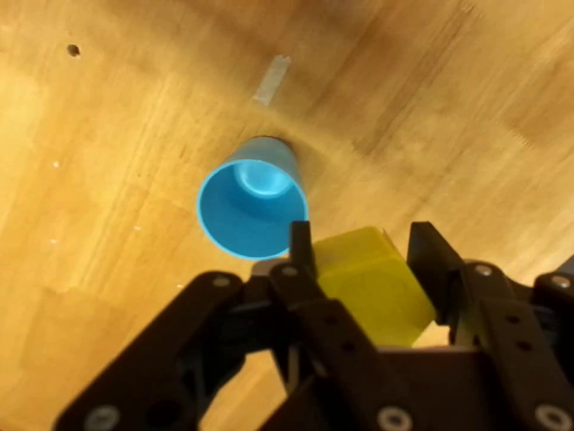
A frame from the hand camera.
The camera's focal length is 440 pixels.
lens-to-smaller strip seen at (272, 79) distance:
0.34 meters
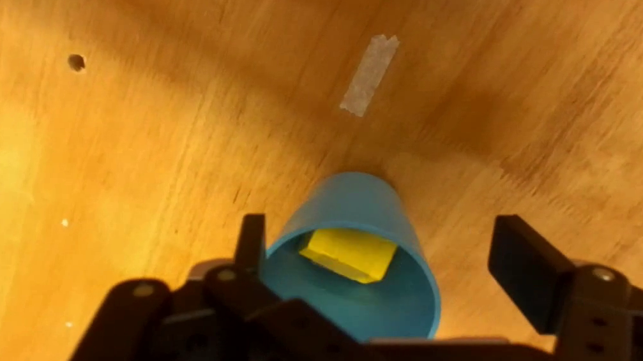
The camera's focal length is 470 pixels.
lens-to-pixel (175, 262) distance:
0.29 meters
